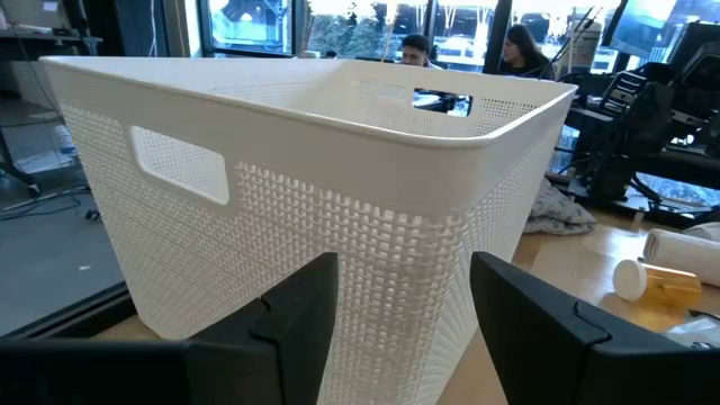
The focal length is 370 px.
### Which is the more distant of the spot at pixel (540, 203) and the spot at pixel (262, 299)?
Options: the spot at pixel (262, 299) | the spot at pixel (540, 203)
the spot at pixel (540, 203)

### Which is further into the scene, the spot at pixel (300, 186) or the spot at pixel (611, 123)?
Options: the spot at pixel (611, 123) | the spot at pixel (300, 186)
the spot at pixel (611, 123)

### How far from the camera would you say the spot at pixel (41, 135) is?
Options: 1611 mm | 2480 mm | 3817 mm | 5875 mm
2480 mm

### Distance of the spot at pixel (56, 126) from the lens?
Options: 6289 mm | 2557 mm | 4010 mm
2557 mm

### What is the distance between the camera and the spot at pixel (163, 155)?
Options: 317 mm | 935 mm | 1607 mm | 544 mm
317 mm

